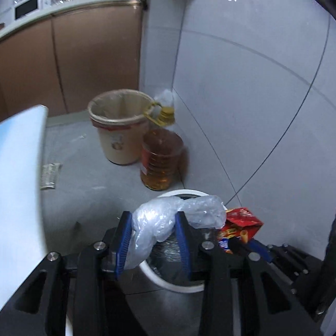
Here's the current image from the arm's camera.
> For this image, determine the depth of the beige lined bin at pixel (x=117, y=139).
It's roughly 59.1 centimeters from the lens.
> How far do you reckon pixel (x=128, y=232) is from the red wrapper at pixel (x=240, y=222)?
About 12.7 centimeters, straight-line.
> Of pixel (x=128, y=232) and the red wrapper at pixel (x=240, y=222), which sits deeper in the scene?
The red wrapper at pixel (x=240, y=222) is deeper.
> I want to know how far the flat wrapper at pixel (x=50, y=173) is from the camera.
It's 63.4 centimeters away.
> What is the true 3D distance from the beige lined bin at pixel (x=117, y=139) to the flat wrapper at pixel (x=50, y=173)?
Approximately 41.4 centimeters.
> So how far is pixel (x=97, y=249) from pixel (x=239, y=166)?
Just about 35.4 centimeters.
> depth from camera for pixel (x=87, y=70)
Maybe 65.7 centimeters.
